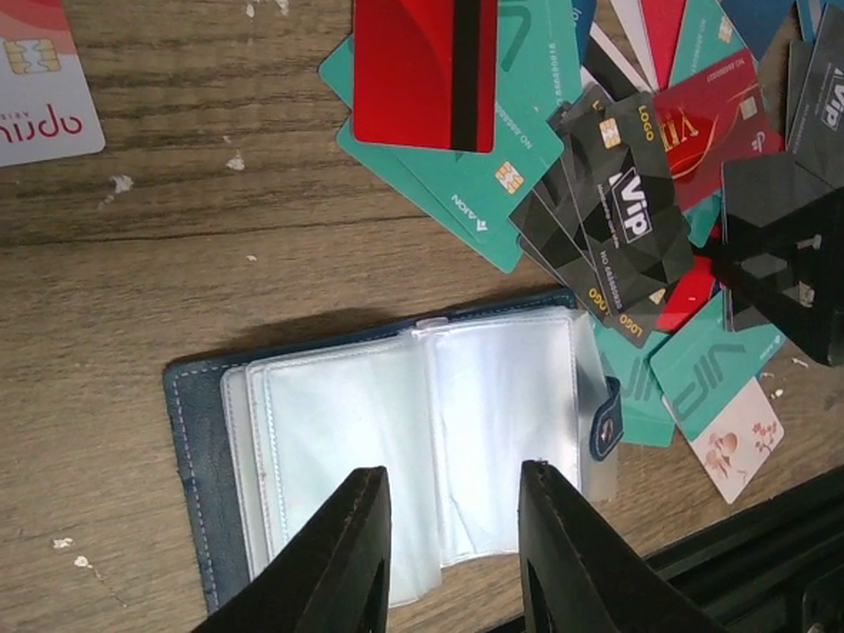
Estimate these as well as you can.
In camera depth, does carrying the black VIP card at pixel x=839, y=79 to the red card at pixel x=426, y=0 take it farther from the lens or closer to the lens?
Closer.
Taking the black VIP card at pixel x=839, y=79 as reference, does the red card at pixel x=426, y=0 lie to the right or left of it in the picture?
Left.
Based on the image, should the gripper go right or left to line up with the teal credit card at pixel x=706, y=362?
Right.
